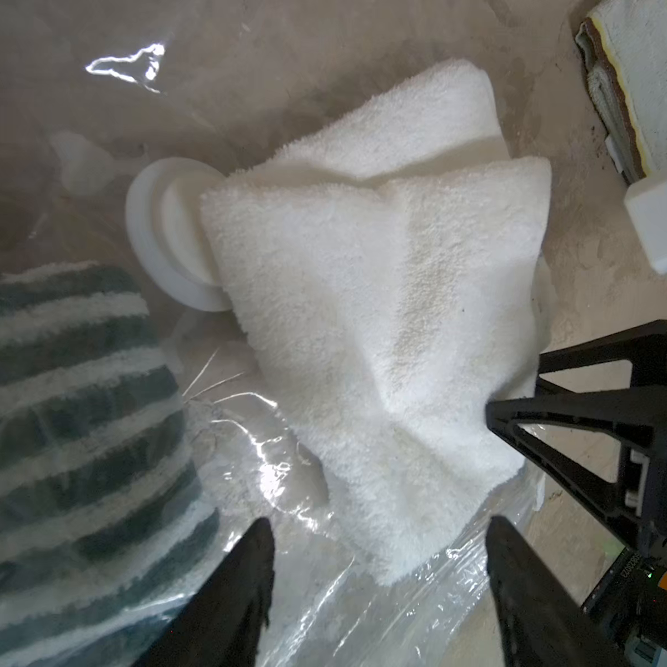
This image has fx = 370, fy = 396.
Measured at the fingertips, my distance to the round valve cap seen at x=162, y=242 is 113 millimeters.
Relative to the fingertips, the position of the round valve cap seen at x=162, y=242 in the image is higher.
